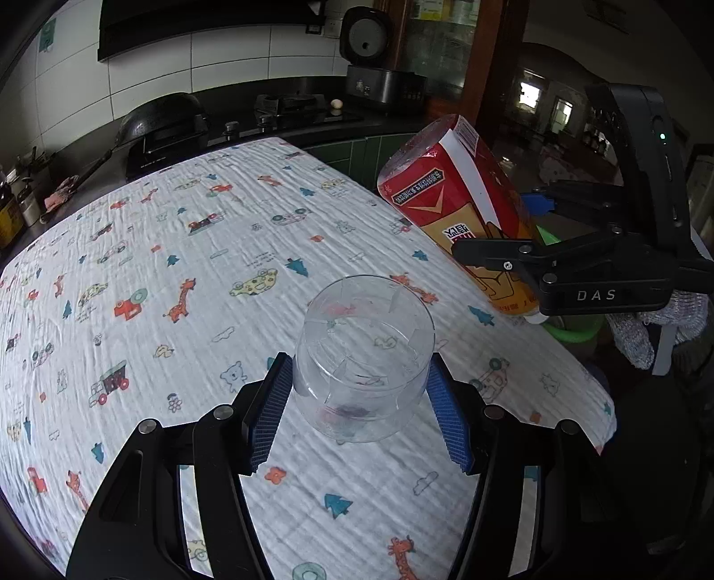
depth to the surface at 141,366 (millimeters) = 173
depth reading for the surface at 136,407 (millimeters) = 149
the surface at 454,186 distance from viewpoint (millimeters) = 133
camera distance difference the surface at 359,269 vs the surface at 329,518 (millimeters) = 154
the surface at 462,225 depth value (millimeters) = 149
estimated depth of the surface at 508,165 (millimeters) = 3168
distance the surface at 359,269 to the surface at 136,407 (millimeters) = 249
